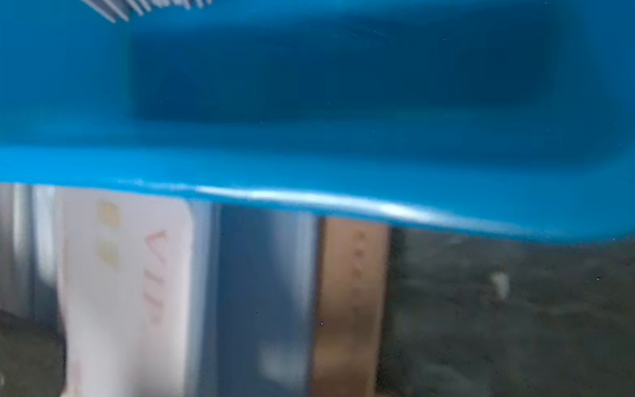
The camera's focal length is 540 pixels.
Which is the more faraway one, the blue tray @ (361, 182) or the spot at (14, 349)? spot at (14, 349)
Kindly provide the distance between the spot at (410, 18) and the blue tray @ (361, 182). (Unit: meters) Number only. 0.044
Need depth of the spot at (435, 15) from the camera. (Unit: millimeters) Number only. 93
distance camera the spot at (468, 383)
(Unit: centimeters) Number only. 9.9
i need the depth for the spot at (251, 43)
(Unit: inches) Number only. 4.0
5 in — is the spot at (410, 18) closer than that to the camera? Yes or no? yes
